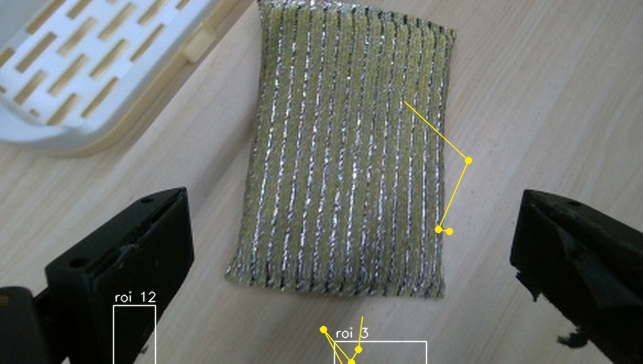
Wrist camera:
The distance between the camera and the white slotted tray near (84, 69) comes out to 5.7 in.
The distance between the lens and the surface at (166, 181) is 5.9 in.
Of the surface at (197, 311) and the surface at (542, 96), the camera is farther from the surface at (542, 96).
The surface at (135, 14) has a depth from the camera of 5.9 in.
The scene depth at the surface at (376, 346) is 5.7 in.
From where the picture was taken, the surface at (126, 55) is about 5.8 in away.
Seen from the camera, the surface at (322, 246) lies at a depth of 5.8 in.
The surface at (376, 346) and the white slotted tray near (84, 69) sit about 7.0 in from each other.
